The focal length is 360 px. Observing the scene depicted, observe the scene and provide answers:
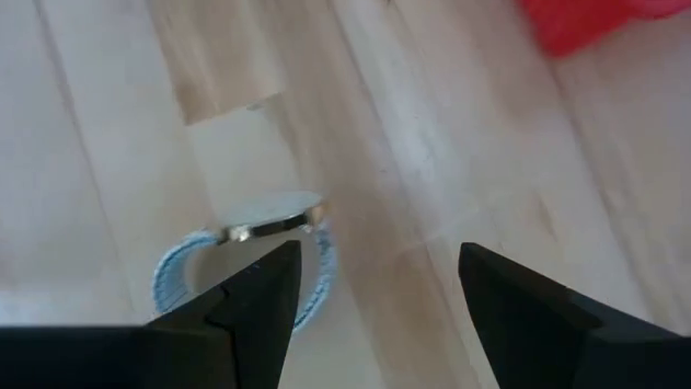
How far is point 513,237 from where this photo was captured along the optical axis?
0.486ft

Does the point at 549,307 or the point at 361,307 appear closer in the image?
the point at 549,307

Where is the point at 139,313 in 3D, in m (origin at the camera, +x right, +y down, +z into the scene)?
(-0.085, 0.049, 0.147)

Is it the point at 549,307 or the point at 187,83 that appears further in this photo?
the point at 187,83

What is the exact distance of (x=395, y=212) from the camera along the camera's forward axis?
5.90 inches

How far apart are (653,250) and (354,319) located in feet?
0.420

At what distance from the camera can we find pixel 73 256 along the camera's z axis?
14.9cm

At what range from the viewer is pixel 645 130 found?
0.498 ft

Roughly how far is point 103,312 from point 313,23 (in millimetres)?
152

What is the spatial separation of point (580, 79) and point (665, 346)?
14.4 centimetres

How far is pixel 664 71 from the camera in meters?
0.154

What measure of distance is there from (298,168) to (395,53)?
6.6 cm

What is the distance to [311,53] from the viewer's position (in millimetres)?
157

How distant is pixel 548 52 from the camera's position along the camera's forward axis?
15.5 centimetres

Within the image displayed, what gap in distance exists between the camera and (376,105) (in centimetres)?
15.4

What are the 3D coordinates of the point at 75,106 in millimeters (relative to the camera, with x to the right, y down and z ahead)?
(-119, -38, 156)

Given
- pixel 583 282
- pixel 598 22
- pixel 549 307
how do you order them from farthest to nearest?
pixel 583 282
pixel 598 22
pixel 549 307
